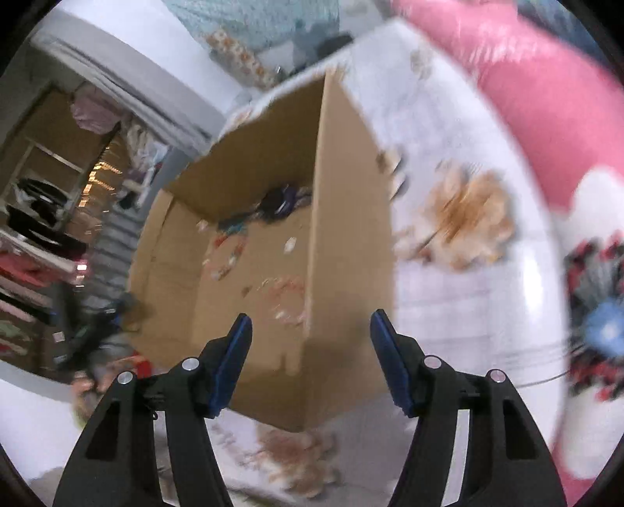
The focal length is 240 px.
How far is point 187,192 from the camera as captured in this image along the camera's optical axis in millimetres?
308

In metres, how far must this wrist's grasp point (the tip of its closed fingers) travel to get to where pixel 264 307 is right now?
0.13

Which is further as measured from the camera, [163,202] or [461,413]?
[163,202]

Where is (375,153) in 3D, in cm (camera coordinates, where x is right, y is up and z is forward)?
(5.8, 9.0, 19.0)

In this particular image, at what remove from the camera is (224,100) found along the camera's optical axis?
1.57 meters

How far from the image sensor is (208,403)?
0.06 meters

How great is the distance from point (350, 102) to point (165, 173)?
162.7cm

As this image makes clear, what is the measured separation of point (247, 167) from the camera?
0.26 m

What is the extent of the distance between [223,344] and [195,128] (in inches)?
83.12

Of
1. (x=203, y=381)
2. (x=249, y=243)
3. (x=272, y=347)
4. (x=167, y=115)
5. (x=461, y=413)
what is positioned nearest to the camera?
(x=203, y=381)

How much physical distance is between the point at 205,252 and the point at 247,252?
110 millimetres

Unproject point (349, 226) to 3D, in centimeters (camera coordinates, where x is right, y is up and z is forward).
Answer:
(2.1, 1.6, 12.1)

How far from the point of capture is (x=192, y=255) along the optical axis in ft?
1.12

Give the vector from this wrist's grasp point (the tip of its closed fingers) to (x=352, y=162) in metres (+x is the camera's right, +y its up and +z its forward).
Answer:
(0.025, 0.095, 0.009)

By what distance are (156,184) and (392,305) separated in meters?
1.67

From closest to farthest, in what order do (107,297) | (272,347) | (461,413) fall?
(461,413)
(272,347)
(107,297)

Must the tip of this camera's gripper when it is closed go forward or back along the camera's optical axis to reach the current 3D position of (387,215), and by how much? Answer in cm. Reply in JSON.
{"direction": "forward", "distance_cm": 5.6}

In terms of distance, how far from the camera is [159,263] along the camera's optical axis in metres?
0.29

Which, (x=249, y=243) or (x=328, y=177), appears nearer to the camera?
(x=328, y=177)

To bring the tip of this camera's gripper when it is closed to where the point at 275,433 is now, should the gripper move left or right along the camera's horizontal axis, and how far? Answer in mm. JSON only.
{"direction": "left", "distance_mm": 34}

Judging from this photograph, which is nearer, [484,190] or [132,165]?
[484,190]

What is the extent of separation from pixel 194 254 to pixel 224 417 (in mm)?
242

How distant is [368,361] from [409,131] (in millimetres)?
224

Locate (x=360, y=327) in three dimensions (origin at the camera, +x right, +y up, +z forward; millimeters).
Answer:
(26, -36, 118)

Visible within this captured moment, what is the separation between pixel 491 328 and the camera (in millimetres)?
117

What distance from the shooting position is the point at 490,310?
0.12 m

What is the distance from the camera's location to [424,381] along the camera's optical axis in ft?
0.22
